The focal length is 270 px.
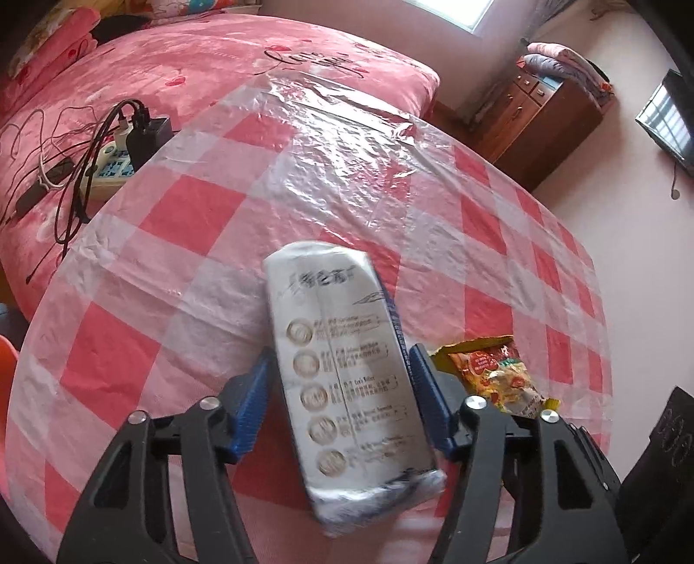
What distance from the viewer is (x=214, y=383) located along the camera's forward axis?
0.361 feet

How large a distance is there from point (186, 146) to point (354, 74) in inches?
23.81

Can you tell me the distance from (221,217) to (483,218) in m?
0.239

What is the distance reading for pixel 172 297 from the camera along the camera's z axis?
121 millimetres

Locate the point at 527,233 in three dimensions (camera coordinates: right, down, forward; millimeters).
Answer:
(224, -62, 266)

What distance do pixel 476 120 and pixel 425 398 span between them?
246.8 centimetres

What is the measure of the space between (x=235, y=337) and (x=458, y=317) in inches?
5.62

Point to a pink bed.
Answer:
[217,56]

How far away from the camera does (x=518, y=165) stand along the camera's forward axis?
3.834ft

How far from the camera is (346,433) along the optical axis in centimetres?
9.1

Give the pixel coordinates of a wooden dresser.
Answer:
[542,108]

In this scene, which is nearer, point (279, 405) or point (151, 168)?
point (279, 405)

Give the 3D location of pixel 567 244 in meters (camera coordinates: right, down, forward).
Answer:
(0.357, -0.063, 0.311)

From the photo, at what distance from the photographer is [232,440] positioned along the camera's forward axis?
0.205ft

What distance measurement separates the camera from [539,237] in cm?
27.6

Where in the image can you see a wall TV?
[668, 121]

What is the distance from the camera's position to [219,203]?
155 millimetres

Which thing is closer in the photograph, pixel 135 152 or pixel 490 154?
pixel 135 152

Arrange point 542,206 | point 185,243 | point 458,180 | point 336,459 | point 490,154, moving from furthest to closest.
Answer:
1. point 490,154
2. point 542,206
3. point 458,180
4. point 185,243
5. point 336,459

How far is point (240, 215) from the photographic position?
0.156 m
